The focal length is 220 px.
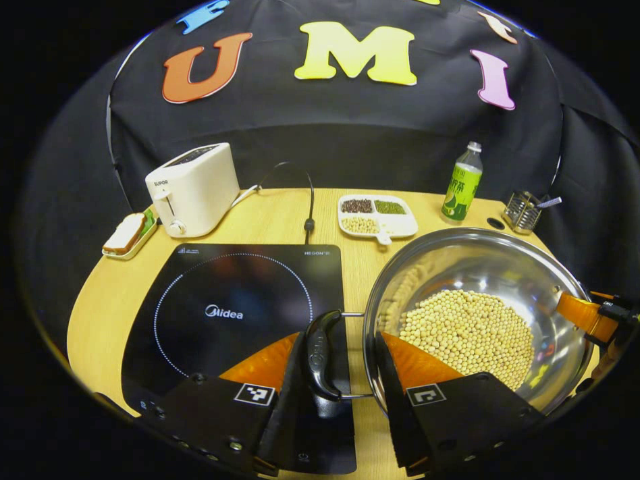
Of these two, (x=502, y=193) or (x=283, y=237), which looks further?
(x=502, y=193)

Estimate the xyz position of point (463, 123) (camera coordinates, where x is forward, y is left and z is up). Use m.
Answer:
(0.446, -0.410, 0.404)

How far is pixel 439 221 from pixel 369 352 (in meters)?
0.40

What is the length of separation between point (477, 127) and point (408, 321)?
2.209 feet

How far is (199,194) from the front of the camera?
13.67 inches

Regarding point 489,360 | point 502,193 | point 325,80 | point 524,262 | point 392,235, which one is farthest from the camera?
point 502,193

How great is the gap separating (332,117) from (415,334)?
60.0 cm

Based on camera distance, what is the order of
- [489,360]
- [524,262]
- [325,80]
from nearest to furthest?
[489,360], [524,262], [325,80]

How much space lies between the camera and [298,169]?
24.27 inches

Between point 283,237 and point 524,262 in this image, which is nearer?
point 524,262

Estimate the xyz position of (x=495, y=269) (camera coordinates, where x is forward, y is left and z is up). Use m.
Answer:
(0.202, -0.217, -0.041)

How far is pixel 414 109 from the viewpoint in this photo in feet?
1.49

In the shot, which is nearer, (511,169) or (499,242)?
(499,242)

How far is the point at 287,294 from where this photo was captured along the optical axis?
23.4cm

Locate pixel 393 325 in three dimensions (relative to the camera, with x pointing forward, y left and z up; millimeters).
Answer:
(180, -67, -91)

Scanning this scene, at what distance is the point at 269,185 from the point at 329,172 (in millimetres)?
195

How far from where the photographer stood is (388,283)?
6.60 inches

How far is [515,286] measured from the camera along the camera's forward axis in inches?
7.29

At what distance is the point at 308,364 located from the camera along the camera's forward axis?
4.39 inches

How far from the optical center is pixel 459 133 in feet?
1.54

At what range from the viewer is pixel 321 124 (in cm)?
52.8

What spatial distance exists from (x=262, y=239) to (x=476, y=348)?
0.37 metres

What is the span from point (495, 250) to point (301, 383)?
10.10 inches
